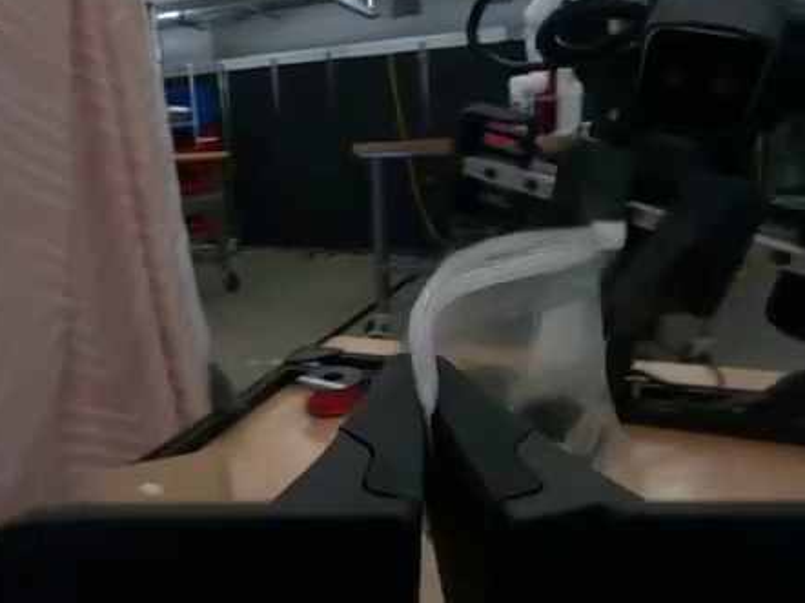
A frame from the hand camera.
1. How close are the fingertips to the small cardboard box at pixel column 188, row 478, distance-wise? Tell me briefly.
My estimate: 374 millimetres.
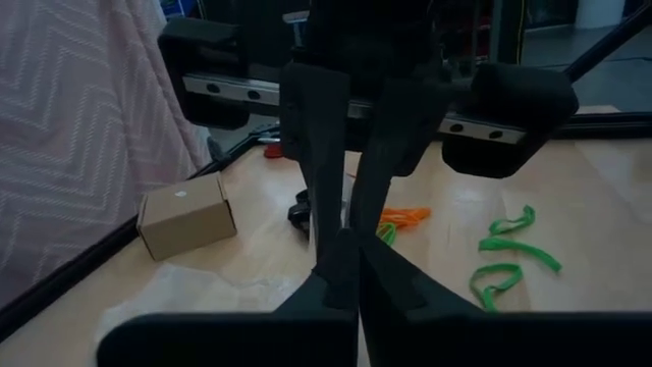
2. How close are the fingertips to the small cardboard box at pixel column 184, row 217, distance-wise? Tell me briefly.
My estimate: 334 millimetres.
